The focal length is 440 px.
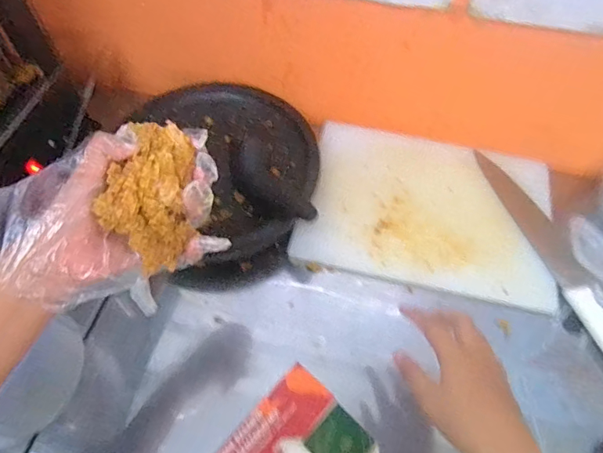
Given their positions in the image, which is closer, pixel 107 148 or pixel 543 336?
pixel 107 148

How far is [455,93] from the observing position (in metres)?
0.628

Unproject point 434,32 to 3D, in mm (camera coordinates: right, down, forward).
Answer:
(166, -243, 551)

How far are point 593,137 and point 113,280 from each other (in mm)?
638

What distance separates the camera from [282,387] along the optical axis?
425 millimetres

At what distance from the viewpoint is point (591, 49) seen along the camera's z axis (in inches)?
20.69

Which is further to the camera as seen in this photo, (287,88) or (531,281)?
(287,88)

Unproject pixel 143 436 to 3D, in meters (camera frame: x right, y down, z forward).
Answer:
(-0.239, 0.319, 0.667)

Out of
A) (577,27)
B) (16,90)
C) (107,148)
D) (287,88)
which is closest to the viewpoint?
(107,148)

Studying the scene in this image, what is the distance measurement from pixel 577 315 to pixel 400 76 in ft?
1.280

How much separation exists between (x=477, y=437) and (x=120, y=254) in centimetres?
30.6

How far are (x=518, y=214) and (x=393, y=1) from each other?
344mm

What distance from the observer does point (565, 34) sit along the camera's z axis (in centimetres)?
51.7

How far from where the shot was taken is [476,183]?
638mm

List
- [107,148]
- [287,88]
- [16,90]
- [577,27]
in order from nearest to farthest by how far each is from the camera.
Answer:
[107,148] → [577,27] → [16,90] → [287,88]

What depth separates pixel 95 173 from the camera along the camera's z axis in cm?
32.2

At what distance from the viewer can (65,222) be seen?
312 mm

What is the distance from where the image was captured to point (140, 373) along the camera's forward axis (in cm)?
68.3

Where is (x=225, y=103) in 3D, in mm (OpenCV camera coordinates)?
(-113, -183, 657)

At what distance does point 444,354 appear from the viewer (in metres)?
0.379

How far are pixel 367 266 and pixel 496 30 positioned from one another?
32.8cm

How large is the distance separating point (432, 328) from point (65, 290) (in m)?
0.304

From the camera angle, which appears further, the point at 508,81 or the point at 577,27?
the point at 508,81
